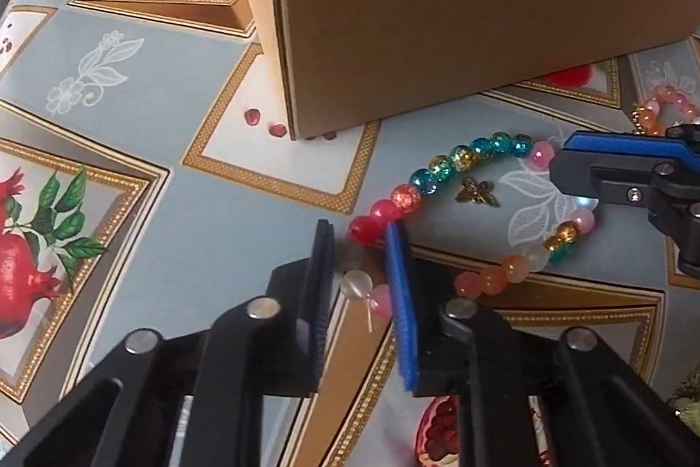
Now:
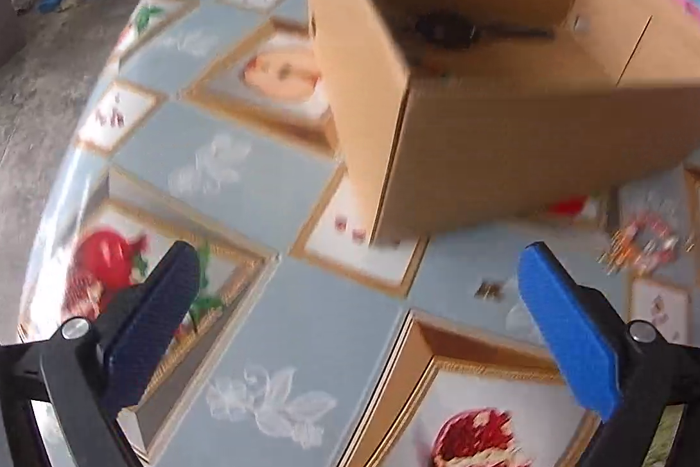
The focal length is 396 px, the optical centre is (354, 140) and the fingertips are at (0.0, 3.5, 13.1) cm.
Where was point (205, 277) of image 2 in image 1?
[81, 213]
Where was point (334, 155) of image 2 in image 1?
[245, 33]
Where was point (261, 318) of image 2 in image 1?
[149, 261]
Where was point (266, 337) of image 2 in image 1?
[158, 288]
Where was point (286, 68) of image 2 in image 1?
out of view
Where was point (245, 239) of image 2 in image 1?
[128, 154]
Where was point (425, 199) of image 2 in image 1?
[351, 46]
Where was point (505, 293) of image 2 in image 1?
[500, 195]
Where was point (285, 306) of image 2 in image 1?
[176, 243]
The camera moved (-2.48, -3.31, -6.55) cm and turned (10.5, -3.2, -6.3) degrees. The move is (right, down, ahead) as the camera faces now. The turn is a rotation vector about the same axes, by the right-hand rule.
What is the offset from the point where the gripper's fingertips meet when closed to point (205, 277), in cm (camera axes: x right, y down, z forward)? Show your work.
In image 1: (81, 213)
Lens distortion: too large to triangulate
Estimated depth ≈ 19.2 cm
Right of the camera ≈ -8.0 cm
Down from the camera ≈ 7.3 cm
Offset = (right, down, depth) - fingertips = (-8.0, 7.3, 19.2) - (0.0, 3.5, 13.1) = (-8.0, 3.8, 6.1) cm
If I closed now, would that point be between the fingertips? no
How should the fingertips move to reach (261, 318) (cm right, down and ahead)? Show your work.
In image 1: (149, 261)
Lens distortion: too large to triangulate
Estimated depth ≈ 18.1 cm
Right of the camera ≈ -4.7 cm
Down from the camera ≈ 9.0 cm
Offset = (right, down, depth) - fingertips = (-4.7, 9.0, 18.1) - (0.0, 3.5, 13.1) = (-4.7, 5.5, 5.0) cm
If I closed now, would that point be between the fingertips? no
